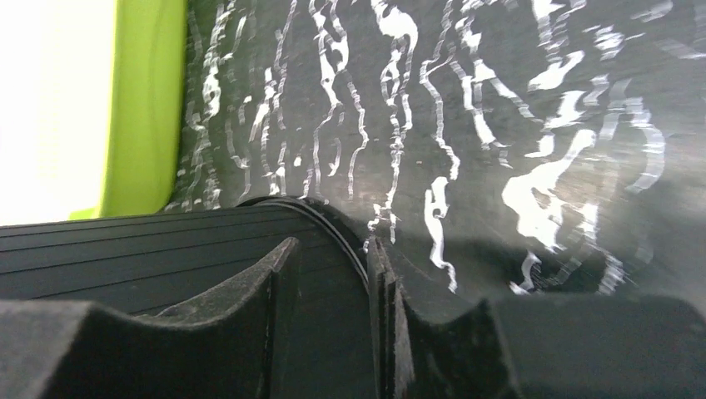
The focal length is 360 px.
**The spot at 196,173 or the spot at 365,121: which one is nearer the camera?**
spot at 365,121

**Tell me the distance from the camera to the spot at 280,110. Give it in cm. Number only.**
30

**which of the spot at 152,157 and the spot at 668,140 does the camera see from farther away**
spot at 152,157

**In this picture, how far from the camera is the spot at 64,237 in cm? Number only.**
18

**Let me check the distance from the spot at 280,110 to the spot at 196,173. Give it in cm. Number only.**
14

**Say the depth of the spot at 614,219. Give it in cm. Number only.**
16

